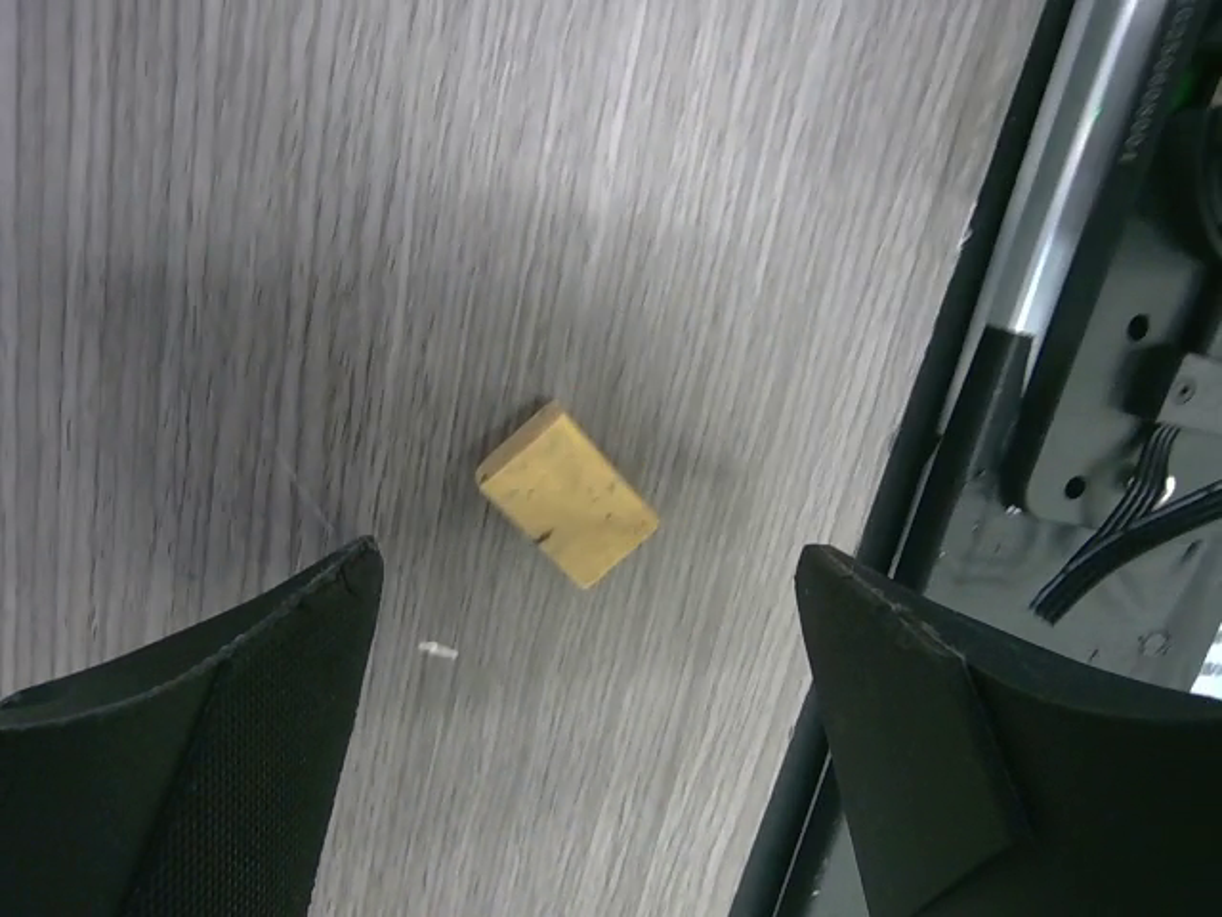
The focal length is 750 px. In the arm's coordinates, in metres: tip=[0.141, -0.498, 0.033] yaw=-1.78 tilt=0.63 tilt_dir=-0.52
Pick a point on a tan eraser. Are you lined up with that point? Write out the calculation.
Tan eraser: pixel (568, 493)
Going straight down, the gripper lands at: (591, 546)
Gap right in the image ~ -0.005 m
Gap up in the image ~ 0.012 m
Image right, in the arm's axes = (cos(yaw), sin(yaw)) = (cos(-1.78), sin(-1.78)) = (-0.208, -0.978)
Image up, in the arm's axes = (-sin(yaw), cos(yaw)) = (0.978, -0.208)
Move = gap right * image right + gap up * image up = -0.005 * (-0.208, -0.978) + 0.012 * (0.978, -0.208) = (0.013, 0.002) m
Goal = tip + move = (0.141, -0.498) + (0.013, 0.002) = (0.154, -0.496) m
Length of the move = sqrt(0.013**2 + 0.002**2) = 0.013 m
Lined up (within 0.02 m)? 0.013 < 0.02, so yes
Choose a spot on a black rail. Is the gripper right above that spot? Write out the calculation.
Black rail: pixel (993, 383)
Going straight down, the gripper lands at: (591, 546)
Gap right in the image ~ 0.103 m
Gap up in the image ~ 0.028 m
Image right, in the arm's axes = (cos(yaw), sin(yaw)) = (cos(-1.78), sin(-1.78)) = (-0.208, -0.978)
Image up, in the arm's axes = (-sin(yaw), cos(yaw)) = (0.978, -0.208)
Move = gap right * image right + gap up * image up = 0.103 * (-0.208, -0.978) + 0.028 * (0.978, -0.208) = (0.006, -0.107) m
Goal = tip + move = (0.141, -0.498) + (0.006, -0.107) = (0.147, -0.605) m
Length of the move = sqrt(0.006**2 + (-0.107)**2) = 0.107 m
Lined up (within 0.02 m)? 0.107 >= 0.02, so no
